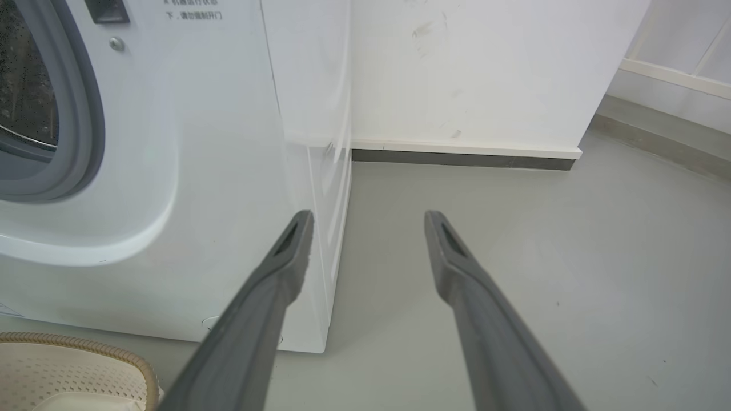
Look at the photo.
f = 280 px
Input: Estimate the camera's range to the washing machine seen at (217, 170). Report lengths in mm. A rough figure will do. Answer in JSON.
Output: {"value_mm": 207}
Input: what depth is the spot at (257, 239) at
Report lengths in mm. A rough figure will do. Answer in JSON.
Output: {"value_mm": 259}
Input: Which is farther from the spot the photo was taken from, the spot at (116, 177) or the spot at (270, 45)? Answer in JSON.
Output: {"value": "spot at (116, 177)"}
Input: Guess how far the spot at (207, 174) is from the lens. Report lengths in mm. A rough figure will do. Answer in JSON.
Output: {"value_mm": 211}
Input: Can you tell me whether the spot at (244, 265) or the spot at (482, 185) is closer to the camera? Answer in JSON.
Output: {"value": "spot at (244, 265)"}
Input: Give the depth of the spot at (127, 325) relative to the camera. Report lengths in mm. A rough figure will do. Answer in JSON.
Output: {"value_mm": 420}
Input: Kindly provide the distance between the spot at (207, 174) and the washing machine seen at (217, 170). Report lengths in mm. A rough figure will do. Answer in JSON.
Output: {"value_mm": 11}
